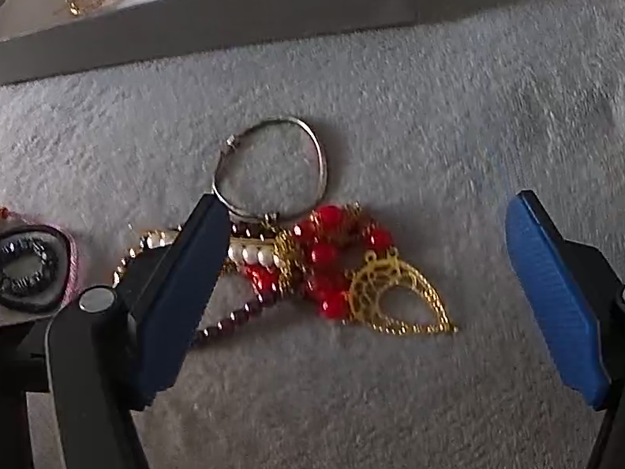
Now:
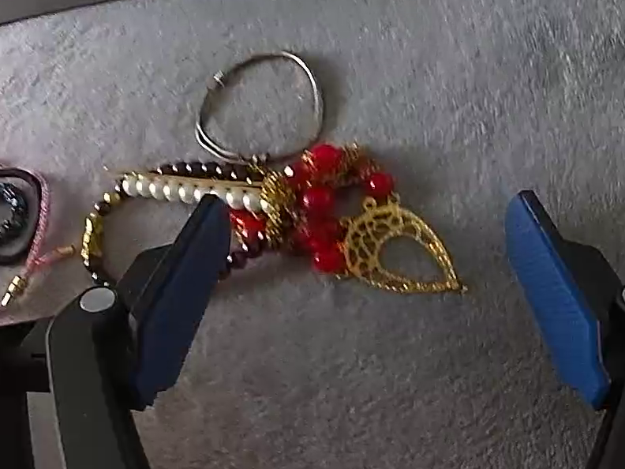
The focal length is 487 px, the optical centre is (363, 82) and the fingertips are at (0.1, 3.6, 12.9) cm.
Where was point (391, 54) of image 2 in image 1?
[387, 117]
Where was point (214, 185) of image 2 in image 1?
[230, 243]
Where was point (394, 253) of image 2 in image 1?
[393, 301]
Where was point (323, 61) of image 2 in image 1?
[326, 125]
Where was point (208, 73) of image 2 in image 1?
[221, 137]
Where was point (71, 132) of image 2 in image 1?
[95, 191]
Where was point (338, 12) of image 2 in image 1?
[338, 77]
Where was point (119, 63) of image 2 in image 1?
[137, 126]
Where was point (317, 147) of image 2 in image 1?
[322, 207]
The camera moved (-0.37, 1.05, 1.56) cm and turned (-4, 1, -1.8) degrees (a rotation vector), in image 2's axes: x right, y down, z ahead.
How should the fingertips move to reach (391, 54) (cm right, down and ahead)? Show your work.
Same point in image 1: (387, 117)
Lens distortion: small
Without the rotation = (387, 117) rotated by (4, -1, 1.8) degrees = (378, 84)
Disparity in y = 84 - 54 = 30 px
Pixels from centre = 84 - 82 = 2 px
Depth = (focal length · move down - pixels from centre · move ahead) / disparity = (487 · 1.05 - 2 · 1.56) / 30 = (511.35 - 3.12) / 30 = 508.23 / 30 = 16.9 cm
Right of the camera = (x - centre x) · depth / focal length = (391 - 363) · 16.9 / 487 = 1.0 cm
Down from the camera = (y - centre y) · depth / focal length = (54 - 82) · 16.9 / 487 = -1.0 cm
From the fingertips = (right, down, depth) - fingertips = (1.0, -1.0, 16.9) - (0.1, 3.6, 12.9) = (0.9, -4.6, 4.0) cm
Between the fingers? no
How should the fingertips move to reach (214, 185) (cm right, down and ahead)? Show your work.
Same point in image 1: (230, 243)
Lens distortion: too large to triangulate
Depth ≈ 13.7 cm
Right of the camera ≈ -4.4 cm
Down from the camera ≈ 3.1 cm
From the fingertips = (right, down, depth) - fingertips = (-4.4, 3.1, 13.7) - (0.1, 3.6, 12.9) = (-4.5, -0.5, 0.8) cm
Between the fingers? maybe
